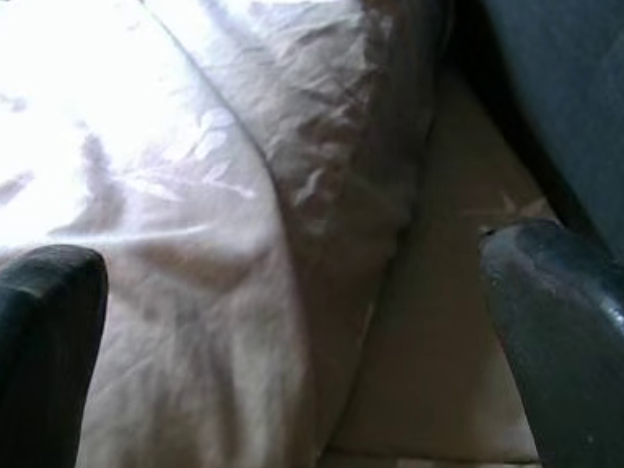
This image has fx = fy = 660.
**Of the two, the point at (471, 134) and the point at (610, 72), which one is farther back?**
The point at (471, 134)

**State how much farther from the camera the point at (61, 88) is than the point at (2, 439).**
31.9 cm

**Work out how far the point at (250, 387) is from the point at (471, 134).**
33.1 cm

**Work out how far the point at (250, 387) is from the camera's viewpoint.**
24.4 cm

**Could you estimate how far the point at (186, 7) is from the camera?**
43.5 cm

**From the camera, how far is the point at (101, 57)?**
39.8 cm

